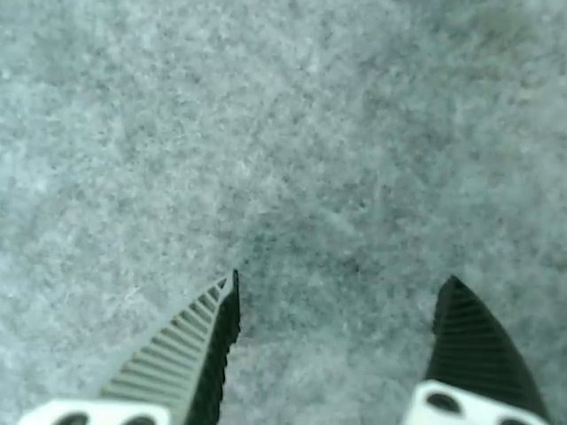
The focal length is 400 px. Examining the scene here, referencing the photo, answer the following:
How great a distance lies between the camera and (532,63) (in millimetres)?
120

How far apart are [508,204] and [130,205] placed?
116 mm

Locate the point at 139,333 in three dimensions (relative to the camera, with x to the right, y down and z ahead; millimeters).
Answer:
(-44, 38, 125)

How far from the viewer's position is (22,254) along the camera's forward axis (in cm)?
12.0

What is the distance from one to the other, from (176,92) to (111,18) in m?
0.026

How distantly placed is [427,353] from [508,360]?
0.175 feet

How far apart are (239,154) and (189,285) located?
0.142ft

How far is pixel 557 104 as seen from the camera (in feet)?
0.400

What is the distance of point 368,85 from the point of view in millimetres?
118

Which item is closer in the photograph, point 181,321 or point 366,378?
point 181,321

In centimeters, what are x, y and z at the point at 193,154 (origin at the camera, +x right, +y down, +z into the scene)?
(-2.6, -1.7, 11.8)

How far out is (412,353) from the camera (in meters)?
0.132

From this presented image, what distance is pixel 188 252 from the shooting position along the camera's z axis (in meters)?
0.123

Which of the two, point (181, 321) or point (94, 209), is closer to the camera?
point (181, 321)

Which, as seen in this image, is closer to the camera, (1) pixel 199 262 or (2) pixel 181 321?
(2) pixel 181 321

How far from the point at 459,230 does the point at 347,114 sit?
51 millimetres

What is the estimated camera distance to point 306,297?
0.127m

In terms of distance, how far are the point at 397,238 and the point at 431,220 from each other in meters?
0.012

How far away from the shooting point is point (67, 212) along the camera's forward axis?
119 millimetres

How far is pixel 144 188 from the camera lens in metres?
0.119

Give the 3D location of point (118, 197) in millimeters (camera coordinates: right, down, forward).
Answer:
(-48, -5, 119)
